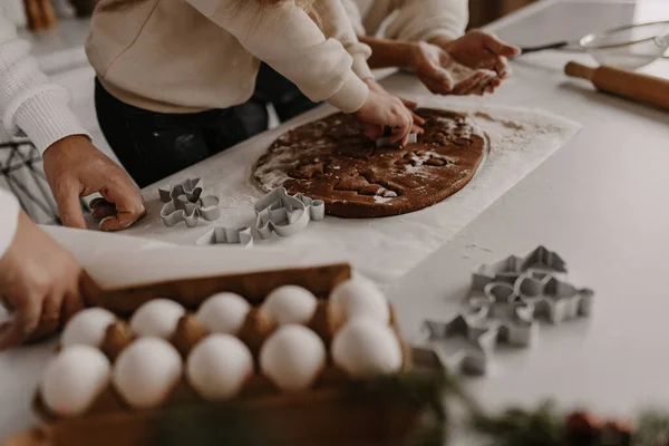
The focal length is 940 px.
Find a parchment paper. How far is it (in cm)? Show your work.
Location: (375, 234)
Edge pixels: (127, 234), (579, 127)
Apparent size = √((579 - 127)² + (234 - 127)²) = 464 px
Real size ≈ 45.3 cm
Distance from the camera = focal length × real size / apparent size = 940 × 45.3 / 464 = 91.8 cm
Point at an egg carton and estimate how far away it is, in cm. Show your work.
Location: (248, 336)
Edge pixels: (37, 393), (395, 326)
Apparent size = √((395 - 37)² + (393 - 326)²) = 364 px
Real size ≈ 24.7 cm
Distance from the camera = focal length × real size / apparent size = 940 × 24.7 / 364 = 63.8 cm
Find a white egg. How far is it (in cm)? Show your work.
Location: (75, 380)
Edge pixels: (49, 408), (99, 350)
Apparent size = √((99 - 49)² + (408 - 350)²) = 77 px
Real size ≈ 5.0 cm
Distance from the camera = focal length × real size / apparent size = 940 × 5.0 / 77 = 61.0 cm
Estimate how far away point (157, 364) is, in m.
0.612
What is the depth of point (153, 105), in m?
1.035
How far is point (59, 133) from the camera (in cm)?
90.1
